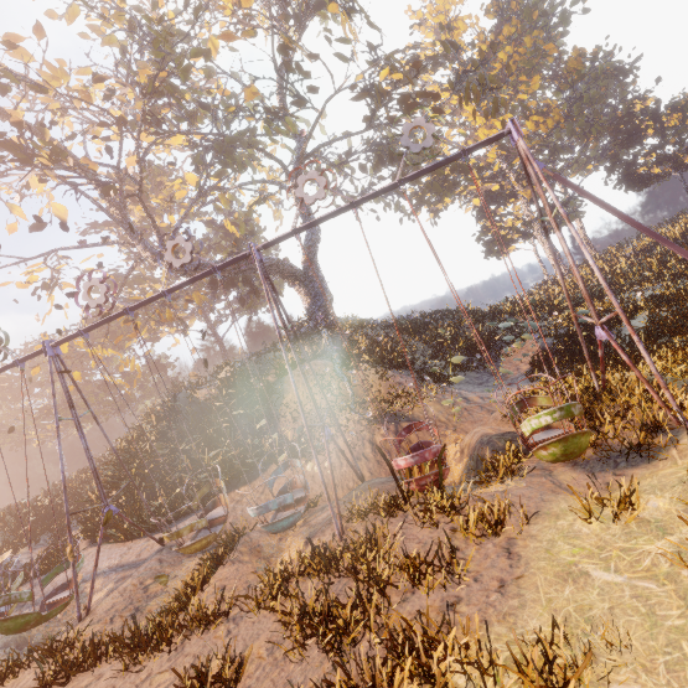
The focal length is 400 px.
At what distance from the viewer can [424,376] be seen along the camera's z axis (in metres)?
14.7

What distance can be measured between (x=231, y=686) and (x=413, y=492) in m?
4.69

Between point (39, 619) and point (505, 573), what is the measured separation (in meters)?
10.2

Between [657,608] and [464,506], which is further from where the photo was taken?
[464,506]

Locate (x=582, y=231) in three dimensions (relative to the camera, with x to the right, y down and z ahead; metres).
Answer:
(27.12, -12.91, 45.08)

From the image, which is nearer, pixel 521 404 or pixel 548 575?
pixel 548 575

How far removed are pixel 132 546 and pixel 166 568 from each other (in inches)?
135

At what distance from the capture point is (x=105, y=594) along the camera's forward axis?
34.4 feet

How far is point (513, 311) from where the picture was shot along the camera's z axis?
22660 mm

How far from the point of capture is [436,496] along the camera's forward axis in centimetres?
688

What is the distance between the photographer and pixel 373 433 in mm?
12841

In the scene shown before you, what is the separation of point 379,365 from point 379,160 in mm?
19672

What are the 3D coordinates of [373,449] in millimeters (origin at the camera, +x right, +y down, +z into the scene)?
(911, 3267, 12481)

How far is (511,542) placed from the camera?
17.8 feet

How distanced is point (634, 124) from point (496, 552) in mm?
44514

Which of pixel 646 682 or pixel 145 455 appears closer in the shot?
pixel 646 682

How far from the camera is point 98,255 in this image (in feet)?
87.5

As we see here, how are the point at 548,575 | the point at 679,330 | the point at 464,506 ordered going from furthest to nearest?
the point at 679,330
the point at 464,506
the point at 548,575

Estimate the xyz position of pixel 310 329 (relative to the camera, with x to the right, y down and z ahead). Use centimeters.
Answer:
(-203, -91, 2365)

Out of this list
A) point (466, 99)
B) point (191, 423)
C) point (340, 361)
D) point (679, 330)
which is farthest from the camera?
point (466, 99)

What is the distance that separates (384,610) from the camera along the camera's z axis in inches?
199

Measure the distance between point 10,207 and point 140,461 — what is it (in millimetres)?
15752

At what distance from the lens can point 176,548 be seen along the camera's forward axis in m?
9.43
